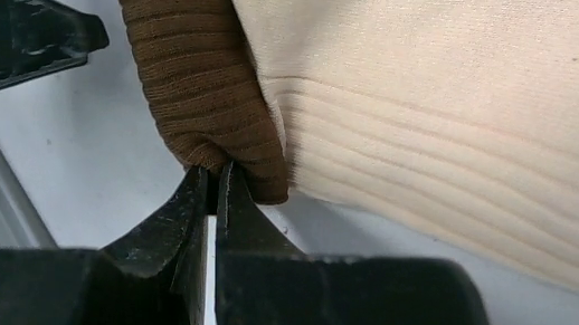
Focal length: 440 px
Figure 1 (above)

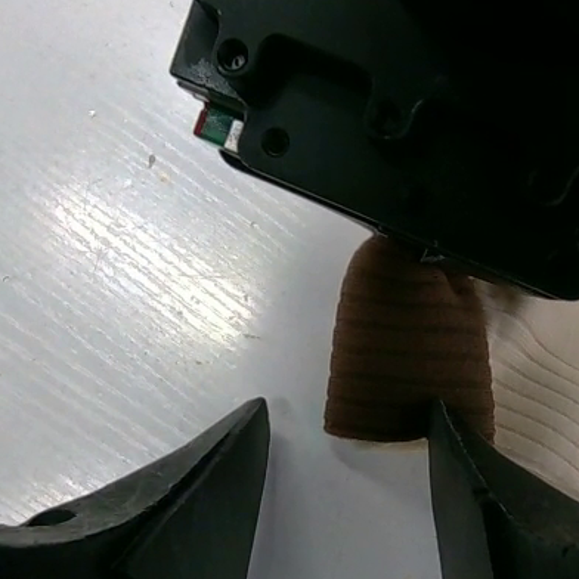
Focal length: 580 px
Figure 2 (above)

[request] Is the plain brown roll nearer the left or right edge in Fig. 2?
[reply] right
